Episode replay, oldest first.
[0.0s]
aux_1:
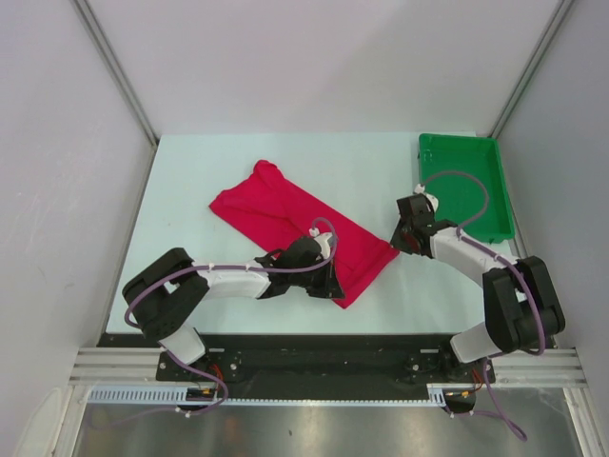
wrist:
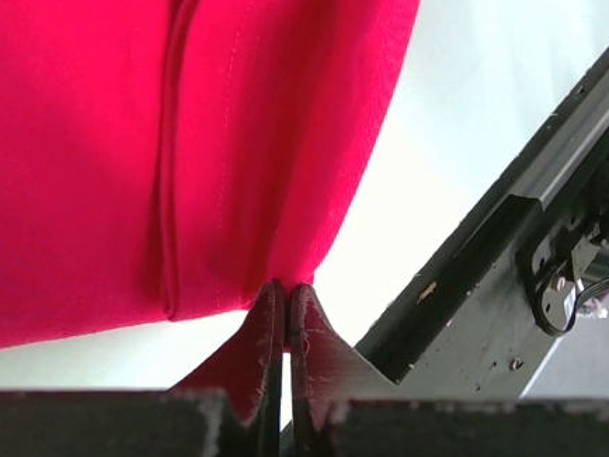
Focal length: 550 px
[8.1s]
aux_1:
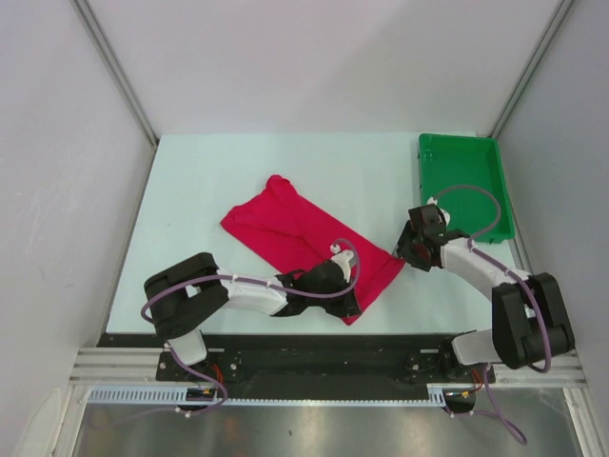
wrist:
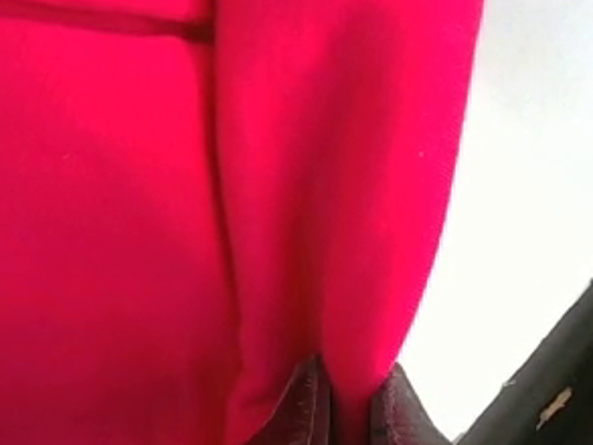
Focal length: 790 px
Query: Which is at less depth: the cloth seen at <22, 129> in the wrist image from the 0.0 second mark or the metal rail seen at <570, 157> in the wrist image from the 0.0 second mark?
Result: the cloth
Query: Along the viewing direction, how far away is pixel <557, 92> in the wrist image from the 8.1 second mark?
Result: 19.5 cm
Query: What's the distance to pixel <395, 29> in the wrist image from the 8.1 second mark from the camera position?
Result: 13.3 cm
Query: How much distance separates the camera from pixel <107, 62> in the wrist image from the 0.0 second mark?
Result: 13.4 cm
